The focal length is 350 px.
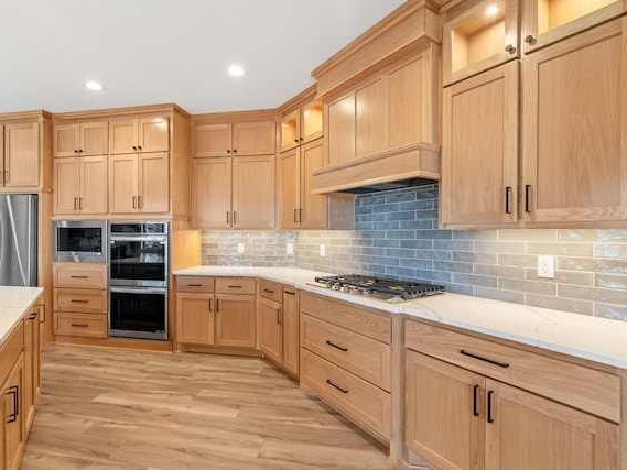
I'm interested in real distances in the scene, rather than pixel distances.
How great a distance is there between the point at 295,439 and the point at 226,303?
1670mm

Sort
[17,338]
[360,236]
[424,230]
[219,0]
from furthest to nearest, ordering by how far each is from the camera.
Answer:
[360,236], [424,230], [219,0], [17,338]

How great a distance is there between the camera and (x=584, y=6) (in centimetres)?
166

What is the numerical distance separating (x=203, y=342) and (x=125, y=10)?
289cm

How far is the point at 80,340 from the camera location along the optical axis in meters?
3.79

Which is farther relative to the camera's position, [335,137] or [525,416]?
[335,137]

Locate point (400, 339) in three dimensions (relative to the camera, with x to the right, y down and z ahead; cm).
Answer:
(47, 57, 194)

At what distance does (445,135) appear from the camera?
2.05 m

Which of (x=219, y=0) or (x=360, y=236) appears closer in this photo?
(x=219, y=0)

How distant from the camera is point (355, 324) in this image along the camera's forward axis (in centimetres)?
222

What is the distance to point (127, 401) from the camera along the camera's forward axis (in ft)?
8.57

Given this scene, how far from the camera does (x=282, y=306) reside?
10.2 ft

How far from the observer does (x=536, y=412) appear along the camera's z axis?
139cm

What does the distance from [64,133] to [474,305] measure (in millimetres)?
4381

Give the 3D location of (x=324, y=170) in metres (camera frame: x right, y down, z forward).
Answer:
(0.08, -0.51, 2.75)

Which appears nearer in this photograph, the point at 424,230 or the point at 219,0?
the point at 219,0

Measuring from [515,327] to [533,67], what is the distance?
3.90 ft

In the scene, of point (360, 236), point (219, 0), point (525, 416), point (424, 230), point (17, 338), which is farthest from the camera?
point (360, 236)

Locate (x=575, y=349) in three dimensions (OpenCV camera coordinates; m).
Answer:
(0.92, 0.40, 1.27)

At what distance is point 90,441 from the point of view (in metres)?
2.10

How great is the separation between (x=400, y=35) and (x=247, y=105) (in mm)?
1935

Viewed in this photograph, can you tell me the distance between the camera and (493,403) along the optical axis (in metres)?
1.52

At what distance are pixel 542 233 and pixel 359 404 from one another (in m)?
1.43
